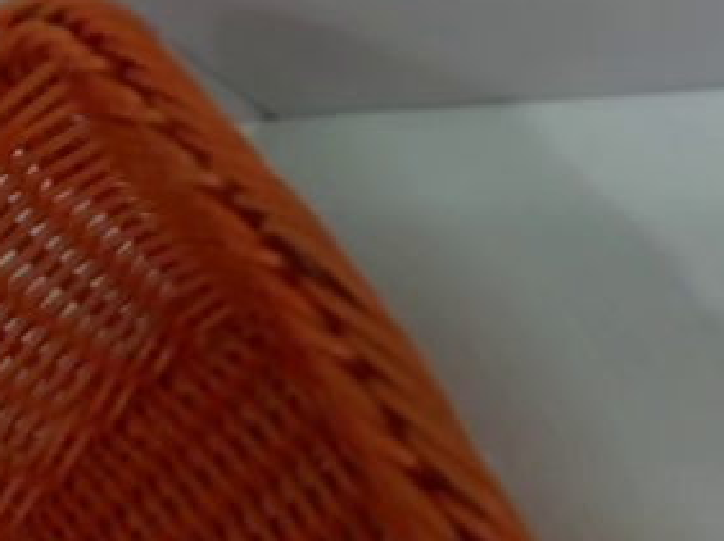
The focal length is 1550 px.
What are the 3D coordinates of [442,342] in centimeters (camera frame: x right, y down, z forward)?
(1.8, 1.6, 34.4)

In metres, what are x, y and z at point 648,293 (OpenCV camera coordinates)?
(0.059, 0.005, 0.320)

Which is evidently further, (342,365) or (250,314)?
(250,314)

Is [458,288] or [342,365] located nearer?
[342,365]

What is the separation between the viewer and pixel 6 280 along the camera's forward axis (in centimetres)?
36.4

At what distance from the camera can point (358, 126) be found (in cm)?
38.7

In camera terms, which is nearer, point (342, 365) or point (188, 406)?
point (342, 365)

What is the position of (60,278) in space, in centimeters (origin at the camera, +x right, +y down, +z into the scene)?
(-7.1, 0.2, 36.9)

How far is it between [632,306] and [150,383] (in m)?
0.13

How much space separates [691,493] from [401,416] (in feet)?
0.25

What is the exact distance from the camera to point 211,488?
36.4 cm

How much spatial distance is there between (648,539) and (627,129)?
93 millimetres

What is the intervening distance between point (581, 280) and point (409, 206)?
0.05 metres

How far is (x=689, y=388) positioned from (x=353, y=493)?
79 millimetres

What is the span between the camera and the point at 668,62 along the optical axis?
0.33 meters

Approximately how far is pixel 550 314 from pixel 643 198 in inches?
1.22

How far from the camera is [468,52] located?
343 millimetres

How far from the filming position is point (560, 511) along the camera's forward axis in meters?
0.31

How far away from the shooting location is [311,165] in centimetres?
39.2

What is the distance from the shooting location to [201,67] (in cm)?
38.5

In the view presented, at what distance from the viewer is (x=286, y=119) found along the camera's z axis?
402 millimetres
